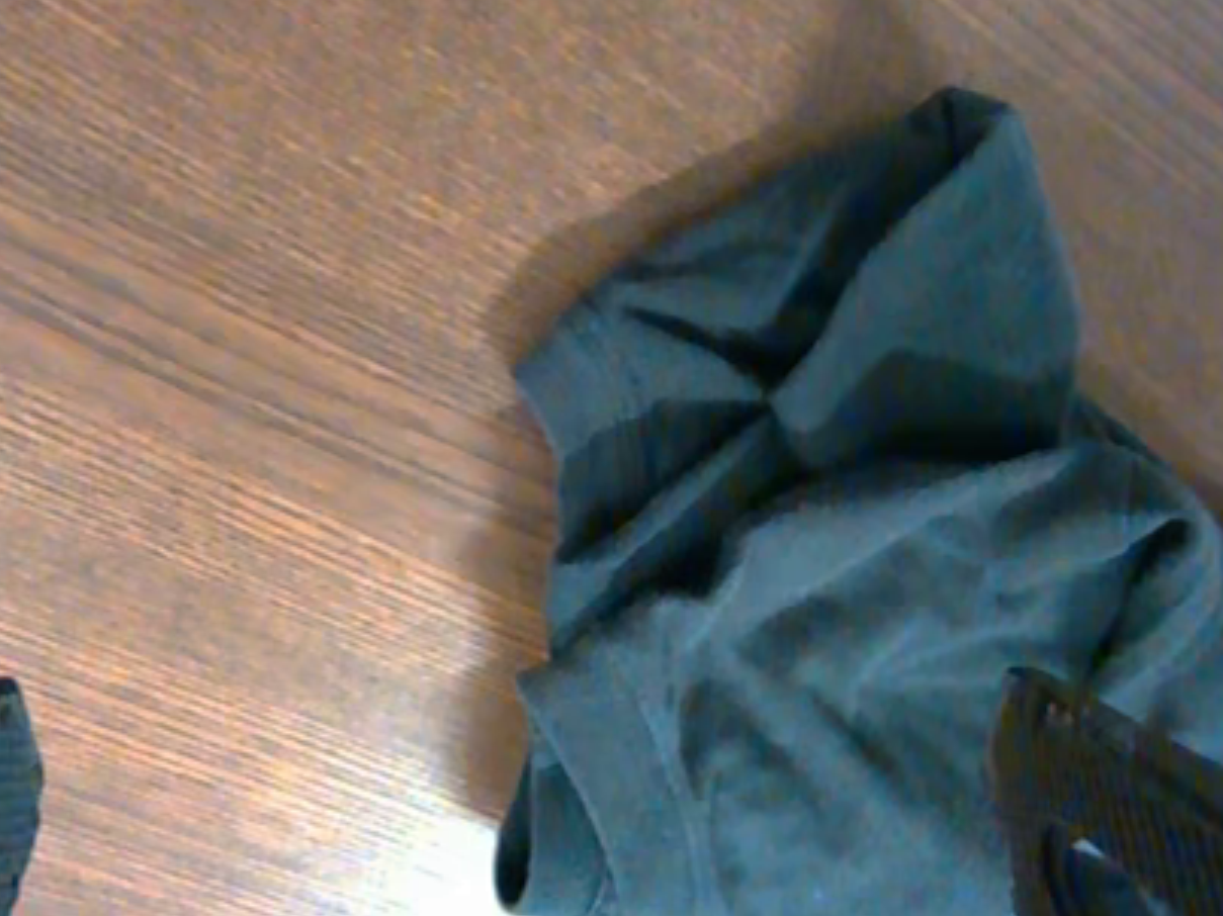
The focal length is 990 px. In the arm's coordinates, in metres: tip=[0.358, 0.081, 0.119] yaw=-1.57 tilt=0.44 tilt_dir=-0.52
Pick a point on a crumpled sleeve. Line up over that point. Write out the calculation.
Crumpled sleeve: pixel (878, 438)
Where the gripper would land: (381, 483)
Gap right in the picture ≈ 0.124 m
Gap up in the picture ≈ 0.008 m
Picture right, in the arm's axes = (cos(yaw), sin(yaw)) = (cos(-1.57), sin(-1.57)) = (0.001, -1.000)
Picture up, in the arm's axes = (-sin(yaw), cos(yaw)) = (1.000, 0.001)
Move = gap right * picture right + gap up * picture up = 0.124 * (0.001, -1.000) + 0.008 * (1.000, 0.001) = (0.008, -0.124) m
New position = tip + move = (0.358, 0.081) + (0.008, -0.124) = (0.366, -0.043) m
Length of the move = sqrt(0.008^2 + (-0.124)^2) = 0.124 m
Already lined up (within 0.02 m)? 0.124 >= 0.02, so no
